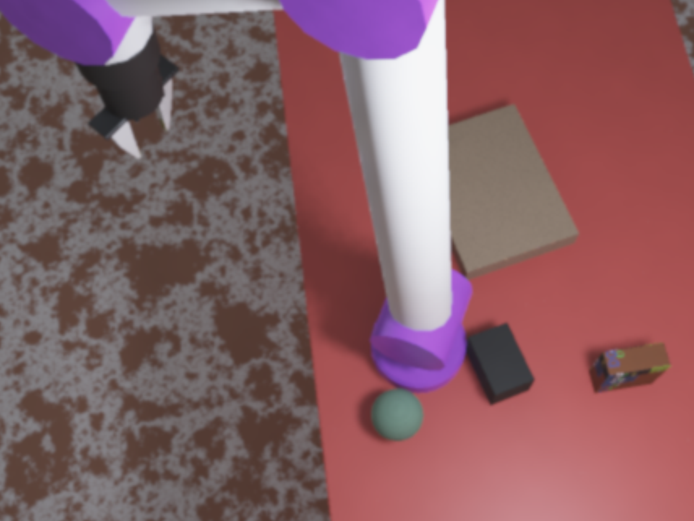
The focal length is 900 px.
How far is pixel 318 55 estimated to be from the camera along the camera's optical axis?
1395mm

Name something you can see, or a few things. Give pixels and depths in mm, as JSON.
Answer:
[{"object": "ball", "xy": [398, 414], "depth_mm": 1101}, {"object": "box", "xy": [498, 364], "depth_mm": 1133}]

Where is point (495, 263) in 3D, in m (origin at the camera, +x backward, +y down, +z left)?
(-1.216, 0.004, -0.202)

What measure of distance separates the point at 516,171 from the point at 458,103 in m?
0.158

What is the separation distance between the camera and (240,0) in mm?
577

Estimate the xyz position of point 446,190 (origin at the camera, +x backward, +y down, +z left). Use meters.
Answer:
(-0.784, -0.061, -0.087)

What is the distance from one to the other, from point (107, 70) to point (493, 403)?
666 millimetres

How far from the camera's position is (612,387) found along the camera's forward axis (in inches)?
45.22

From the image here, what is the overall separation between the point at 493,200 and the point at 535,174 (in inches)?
2.87

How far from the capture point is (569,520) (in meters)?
1.106

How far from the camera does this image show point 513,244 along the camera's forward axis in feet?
4.003

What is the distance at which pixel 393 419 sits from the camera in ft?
3.613

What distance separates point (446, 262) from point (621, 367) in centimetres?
33.0

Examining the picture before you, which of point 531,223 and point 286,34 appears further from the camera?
point 286,34

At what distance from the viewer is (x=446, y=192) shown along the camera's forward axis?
786 millimetres

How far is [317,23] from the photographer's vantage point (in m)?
0.544
